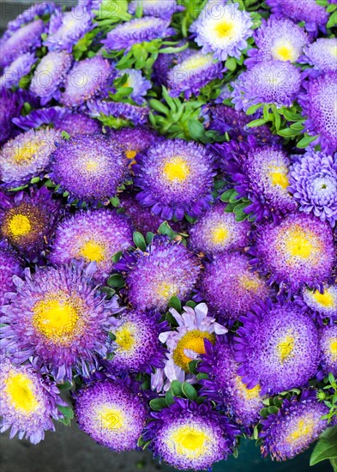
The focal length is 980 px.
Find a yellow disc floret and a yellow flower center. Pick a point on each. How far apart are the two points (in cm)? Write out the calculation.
Yellow disc floret: at (190, 346), depth ≈ 56.7 cm
Yellow flower center: at (57, 317), depth ≈ 53.2 cm
Difference in the image plane ≈ 7.5 cm
Depth difference = 56.7 - 53.2 = 3.5 cm
Straight-line distance = √(difference in the image plane² + depth difference²) = √(7.5² + 3.5²) = 8.3 cm
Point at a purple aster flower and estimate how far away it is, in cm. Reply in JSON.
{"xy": [277, 347], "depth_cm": 54.5}
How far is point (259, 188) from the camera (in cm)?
57.7
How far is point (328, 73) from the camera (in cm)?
60.7
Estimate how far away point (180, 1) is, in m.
0.688
